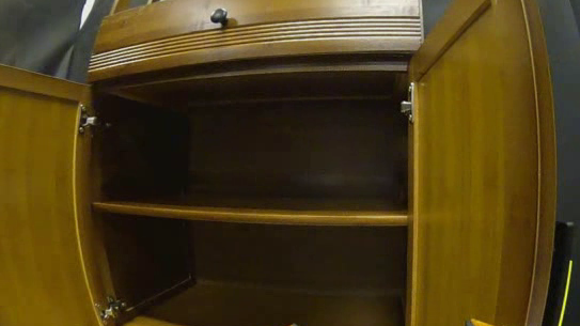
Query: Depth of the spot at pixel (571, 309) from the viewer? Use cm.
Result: 70.6 centimetres
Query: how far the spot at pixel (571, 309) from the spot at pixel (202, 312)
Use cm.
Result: 108.4 centimetres
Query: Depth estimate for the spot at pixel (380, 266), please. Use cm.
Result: 78.3 centimetres
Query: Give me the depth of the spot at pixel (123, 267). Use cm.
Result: 63.0 centimetres
